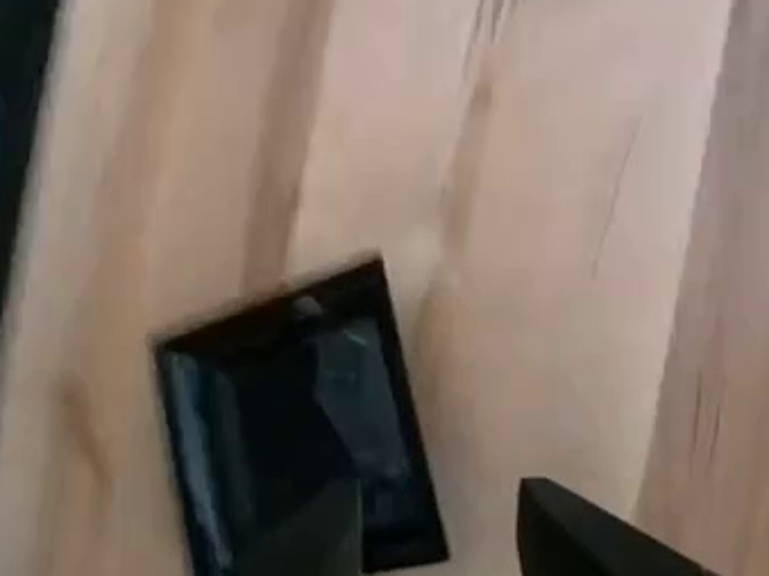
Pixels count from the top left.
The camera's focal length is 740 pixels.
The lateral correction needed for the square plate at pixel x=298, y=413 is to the left.
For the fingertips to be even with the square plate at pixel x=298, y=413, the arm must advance 2.2 inches.
